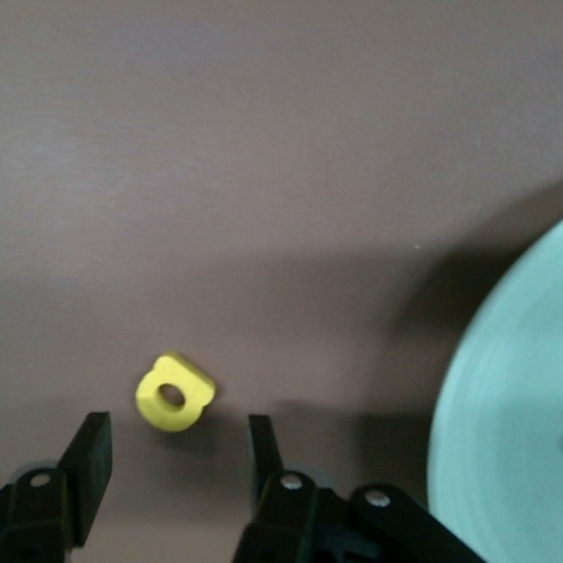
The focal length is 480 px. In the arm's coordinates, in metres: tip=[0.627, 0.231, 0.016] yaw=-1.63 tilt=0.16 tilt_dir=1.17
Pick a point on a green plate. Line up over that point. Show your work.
Green plate: pixel (532, 390)
Spot straight below the gripper: (188, 427)
Error right in the picture ~ 0.115 m
Error up in the picture ~ 0.020 m
Picture right, in the arm's axes = (cos(yaw), sin(yaw)) = (cos(-1.63), sin(-1.63)) = (-0.059, -0.998)
Picture up, in the arm's axes = (-sin(yaw), cos(yaw)) = (0.998, -0.059)
Move = error right * picture right + error up * picture up = 0.115 * (-0.059, -0.998) + 0.020 * (0.998, -0.059) = (0.013, -0.116) m
Target = tip + move = (0.627, 0.231) + (0.013, -0.116) = (0.640, 0.115) m
Length of the move = sqrt(0.013**2 + (-0.116)**2) = 0.117 m
Lined up already (within 0.02 m)? 0.117 >= 0.02, so no
